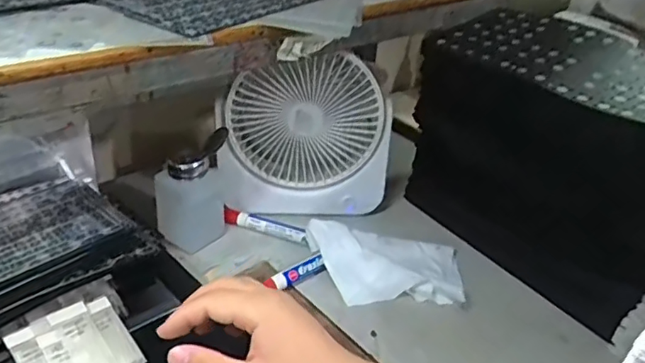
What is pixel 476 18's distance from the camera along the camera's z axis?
22.90 inches

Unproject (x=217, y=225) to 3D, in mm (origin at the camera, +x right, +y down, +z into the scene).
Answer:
(-114, 48, 615)

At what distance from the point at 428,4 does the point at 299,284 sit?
308mm

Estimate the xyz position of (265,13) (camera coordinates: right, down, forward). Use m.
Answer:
(-0.046, -0.137, 0.459)

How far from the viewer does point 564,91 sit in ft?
1.581

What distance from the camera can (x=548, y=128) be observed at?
20.54 inches

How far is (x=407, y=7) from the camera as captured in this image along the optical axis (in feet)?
1.745

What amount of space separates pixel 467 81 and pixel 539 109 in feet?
0.280

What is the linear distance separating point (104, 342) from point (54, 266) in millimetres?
69

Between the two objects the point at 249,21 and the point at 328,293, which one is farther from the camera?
the point at 328,293

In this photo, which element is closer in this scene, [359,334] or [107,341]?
[107,341]

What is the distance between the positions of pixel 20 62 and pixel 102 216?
0.162 m

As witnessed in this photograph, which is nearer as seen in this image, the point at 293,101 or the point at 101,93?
the point at 101,93

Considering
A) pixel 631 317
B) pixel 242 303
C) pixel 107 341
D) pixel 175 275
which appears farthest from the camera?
pixel 175 275

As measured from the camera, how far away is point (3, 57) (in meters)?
0.345

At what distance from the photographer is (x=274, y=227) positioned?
0.629m

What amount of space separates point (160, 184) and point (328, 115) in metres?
0.191

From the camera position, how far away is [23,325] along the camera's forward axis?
42.7 centimetres

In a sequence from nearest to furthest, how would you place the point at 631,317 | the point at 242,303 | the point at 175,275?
the point at 242,303 < the point at 631,317 < the point at 175,275

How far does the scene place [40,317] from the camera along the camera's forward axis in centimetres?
43.3

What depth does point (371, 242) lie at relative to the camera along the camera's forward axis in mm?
611

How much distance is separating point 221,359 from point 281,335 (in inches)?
1.66

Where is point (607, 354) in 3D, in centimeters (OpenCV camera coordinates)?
(25.9, 15.7, 51.2)
